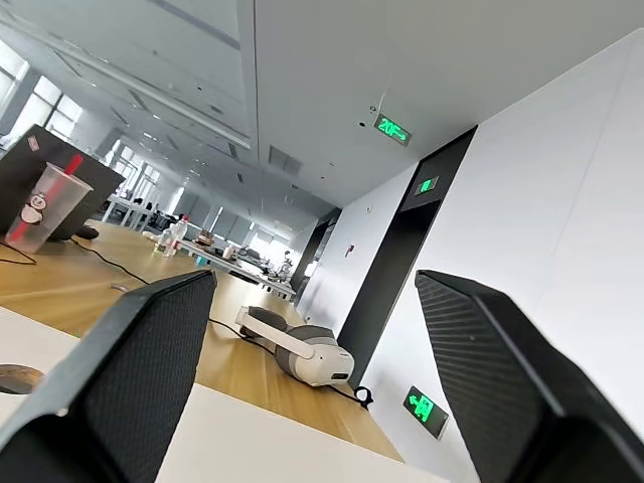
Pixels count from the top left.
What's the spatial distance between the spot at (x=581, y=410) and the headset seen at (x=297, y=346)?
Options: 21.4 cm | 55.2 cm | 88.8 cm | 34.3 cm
55.2 cm
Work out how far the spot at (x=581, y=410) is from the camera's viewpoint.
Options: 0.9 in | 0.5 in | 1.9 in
1.9 in
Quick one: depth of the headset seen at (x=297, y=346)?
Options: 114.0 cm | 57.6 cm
57.6 cm
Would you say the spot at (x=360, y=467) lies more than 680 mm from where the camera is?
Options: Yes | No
No
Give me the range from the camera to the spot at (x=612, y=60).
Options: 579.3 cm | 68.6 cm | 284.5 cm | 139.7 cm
139.7 cm
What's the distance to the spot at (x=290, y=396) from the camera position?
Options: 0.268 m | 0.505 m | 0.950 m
0.505 m
